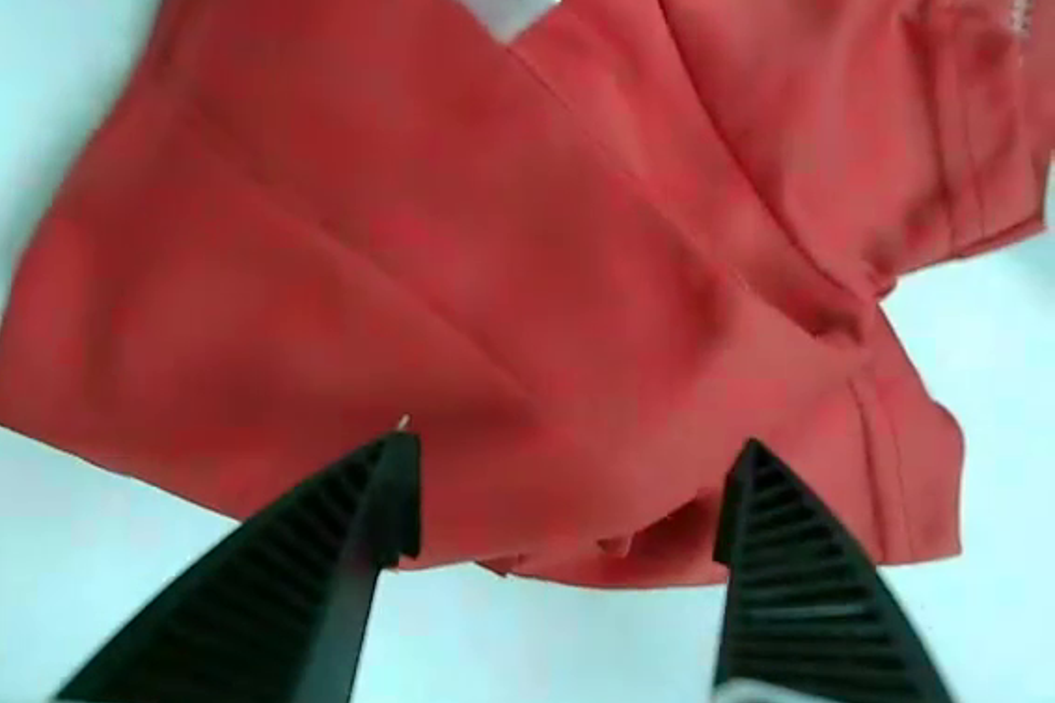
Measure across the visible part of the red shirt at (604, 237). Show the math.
True size ≈ 21.2 cm
Opposite edges: (34, 237), (1016, 237)
Size in the image = 1016 - 34 = 982 px
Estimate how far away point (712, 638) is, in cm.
21.1
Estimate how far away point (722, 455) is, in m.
0.160
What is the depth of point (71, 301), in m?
0.193
